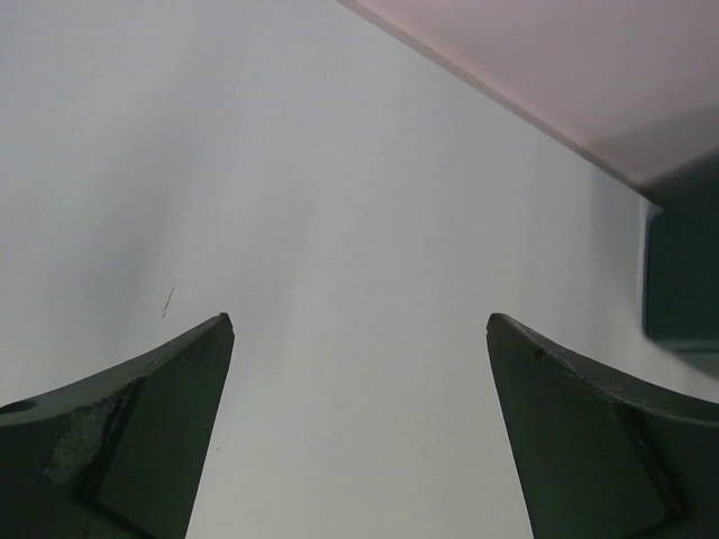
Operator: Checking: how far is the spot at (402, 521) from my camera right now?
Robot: 39.6 cm
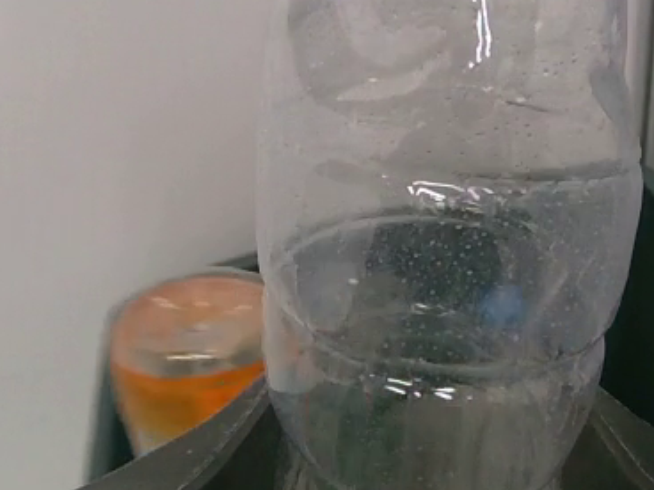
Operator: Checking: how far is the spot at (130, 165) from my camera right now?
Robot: 39.8 cm
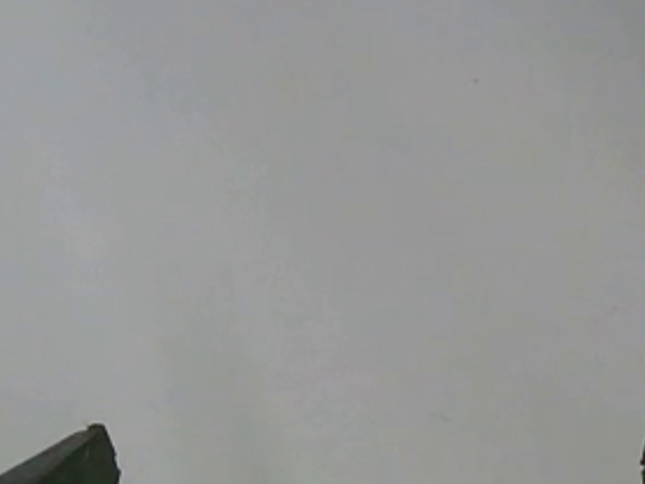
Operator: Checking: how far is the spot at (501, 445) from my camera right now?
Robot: 43.4 cm
